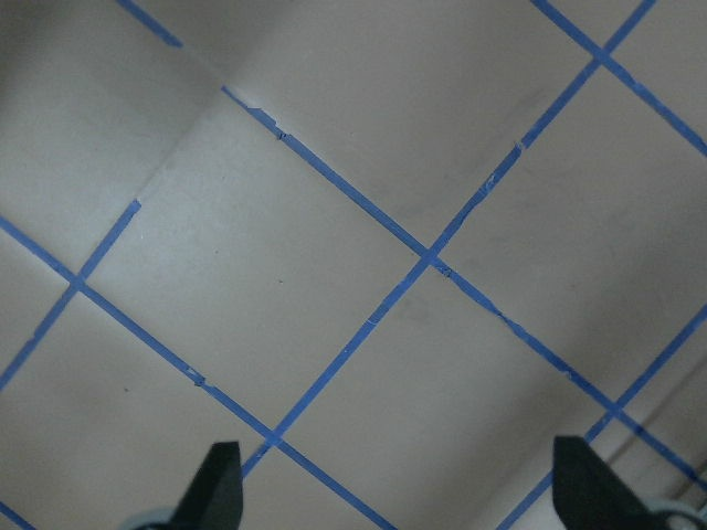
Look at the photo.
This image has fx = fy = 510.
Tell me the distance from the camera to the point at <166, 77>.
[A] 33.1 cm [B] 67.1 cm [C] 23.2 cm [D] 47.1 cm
D
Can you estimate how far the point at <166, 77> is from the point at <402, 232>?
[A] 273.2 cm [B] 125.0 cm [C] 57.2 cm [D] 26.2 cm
D
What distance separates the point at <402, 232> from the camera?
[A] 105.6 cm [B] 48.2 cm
B
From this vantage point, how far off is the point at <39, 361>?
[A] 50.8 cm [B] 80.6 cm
A
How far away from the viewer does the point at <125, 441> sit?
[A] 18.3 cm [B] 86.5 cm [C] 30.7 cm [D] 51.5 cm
D
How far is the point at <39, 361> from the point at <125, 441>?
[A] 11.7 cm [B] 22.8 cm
A
